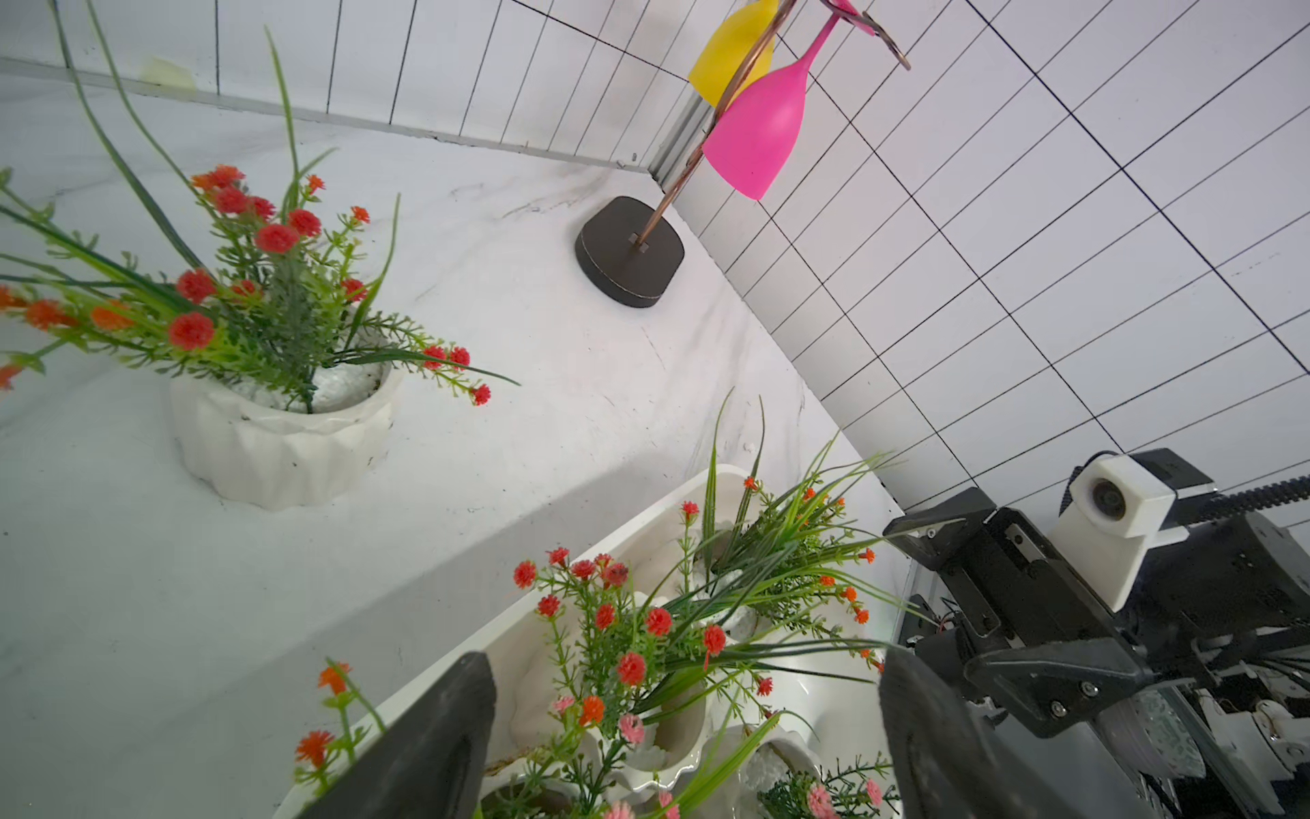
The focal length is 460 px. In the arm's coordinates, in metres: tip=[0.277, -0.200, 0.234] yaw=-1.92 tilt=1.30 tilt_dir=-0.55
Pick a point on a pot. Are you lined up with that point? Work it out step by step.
Pot: pixel (275, 458)
Going straight down, the gripper lands at: (418, 793)
Error right in the image ≈ -0.114 m
Error up in the image ≈ 0.102 m
Image right, in the arm's axes = (cos(yaw), sin(yaw)) = (cos(-1.92), sin(-1.92)) = (-0.342, -0.940)
Image up, in the arm's axes = (-sin(yaw), cos(yaw)) = (0.940, -0.342)
Move = error right · image right + error up · image up = -0.114 · (-0.342, -0.940) + 0.102 · (0.940, -0.342) = (0.135, 0.072) m
Target = tip + move = (0.277, -0.200) + (0.135, 0.072) = (0.412, -0.128) m
Length of the move = √(0.135² + 0.072²) = 0.153 m
Lined up (within 0.02 m)? 0.153 ≥ 0.02, so no
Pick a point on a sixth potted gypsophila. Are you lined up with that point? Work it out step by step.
Sixth potted gypsophila: pixel (266, 322)
Going straight down, the gripper lands at: (418, 793)
Error right in the image ≈ -0.123 m
Error up in the image ≈ 0.105 m
Image right, in the arm's axes = (cos(yaw), sin(yaw)) = (cos(-1.92), sin(-1.92)) = (-0.342, -0.940)
Image up, in the arm's axes = (-sin(yaw), cos(yaw)) = (0.940, -0.342)
Move = error right · image right + error up · image up = -0.123 · (-0.342, -0.940) + 0.105 · (0.940, -0.342) = (0.141, 0.080) m
Target = tip + move = (0.277, -0.200) + (0.141, 0.080) = (0.418, -0.120) m
Length of the move = √(0.141² + 0.080²) = 0.162 m
Lined up (within 0.02 m)? 0.162 ≥ 0.02, so no
